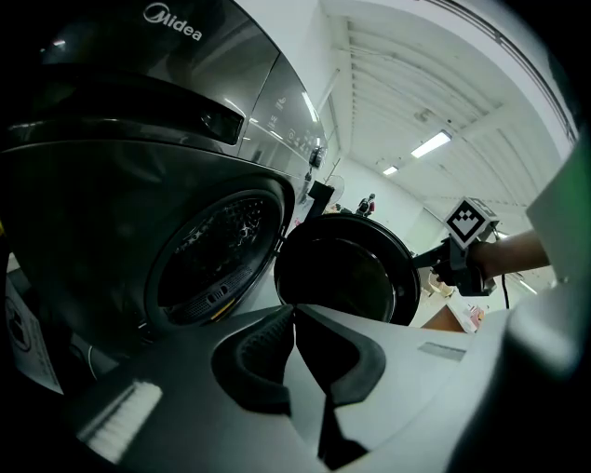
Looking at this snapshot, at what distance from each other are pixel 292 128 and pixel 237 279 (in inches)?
18.10

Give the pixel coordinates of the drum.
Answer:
[217, 249]

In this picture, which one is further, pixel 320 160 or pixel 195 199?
pixel 320 160

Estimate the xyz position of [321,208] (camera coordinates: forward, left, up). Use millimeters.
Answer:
(2178, -412, 450)

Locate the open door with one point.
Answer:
(342, 273)

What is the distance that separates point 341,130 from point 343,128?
0.359 feet

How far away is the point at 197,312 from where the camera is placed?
0.311 meters

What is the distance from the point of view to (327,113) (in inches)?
83.48

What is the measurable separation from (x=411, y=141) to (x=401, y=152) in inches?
28.87

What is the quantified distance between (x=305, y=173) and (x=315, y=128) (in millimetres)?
111

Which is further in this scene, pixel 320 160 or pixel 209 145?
pixel 320 160

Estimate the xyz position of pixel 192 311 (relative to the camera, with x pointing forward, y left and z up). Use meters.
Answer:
(0.300, 0.276, -0.201)

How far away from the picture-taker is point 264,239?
0.452 m

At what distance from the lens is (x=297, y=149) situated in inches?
9.00

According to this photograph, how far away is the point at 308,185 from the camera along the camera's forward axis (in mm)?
418

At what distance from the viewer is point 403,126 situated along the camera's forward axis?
1890mm

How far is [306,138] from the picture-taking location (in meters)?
0.235

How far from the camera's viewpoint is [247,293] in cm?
48.9

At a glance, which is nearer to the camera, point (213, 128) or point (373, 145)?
point (213, 128)
